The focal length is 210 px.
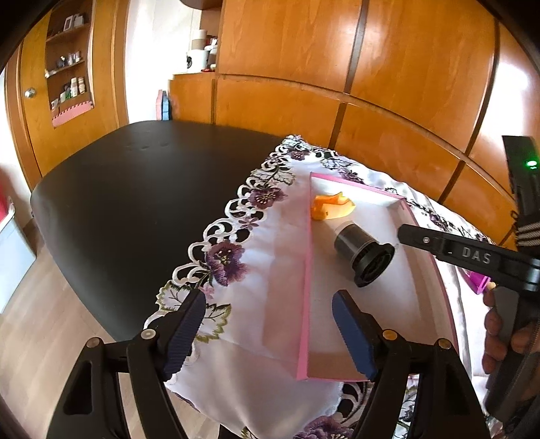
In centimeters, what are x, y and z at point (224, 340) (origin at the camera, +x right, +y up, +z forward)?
(-3.9, -10.4, 15.6)

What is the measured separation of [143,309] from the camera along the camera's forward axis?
0.537 feet

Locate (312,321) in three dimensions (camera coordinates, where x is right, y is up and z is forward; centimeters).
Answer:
(4.2, -9.7, 17.9)

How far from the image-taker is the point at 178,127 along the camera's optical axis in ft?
1.85

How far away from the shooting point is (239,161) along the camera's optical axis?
0.41 metres

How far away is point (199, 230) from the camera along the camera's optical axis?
254 millimetres

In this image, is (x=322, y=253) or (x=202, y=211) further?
(x=202, y=211)

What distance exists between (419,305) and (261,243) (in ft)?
0.72

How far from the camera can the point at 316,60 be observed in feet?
1.34

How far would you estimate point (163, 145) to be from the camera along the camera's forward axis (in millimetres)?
456

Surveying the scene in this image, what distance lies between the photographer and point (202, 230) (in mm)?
254

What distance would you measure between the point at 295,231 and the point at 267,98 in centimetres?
43.7

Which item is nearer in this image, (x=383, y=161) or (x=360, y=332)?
(x=360, y=332)

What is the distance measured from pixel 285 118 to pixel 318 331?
536 millimetres

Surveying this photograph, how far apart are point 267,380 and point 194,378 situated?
0.06 metres

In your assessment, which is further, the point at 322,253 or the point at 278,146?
the point at 278,146

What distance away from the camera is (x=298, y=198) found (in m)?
0.33
